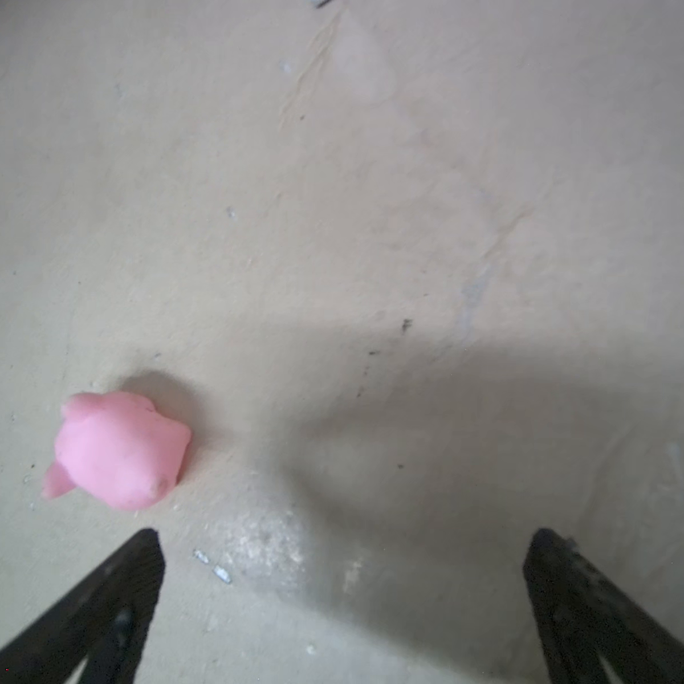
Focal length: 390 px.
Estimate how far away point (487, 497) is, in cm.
10.9
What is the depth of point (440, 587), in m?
0.110
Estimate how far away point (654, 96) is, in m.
0.105
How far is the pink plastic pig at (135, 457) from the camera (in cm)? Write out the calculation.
Real size ~ 4.0 cm
Endpoints: (56, 437), (179, 469)
Size in pixels = sqrt((179 - 56)**2 + (469 - 437)**2) = 127 px
Depth = focal length * real size / size in pixels = 390 * 4.0 / 127 = 12.3 cm
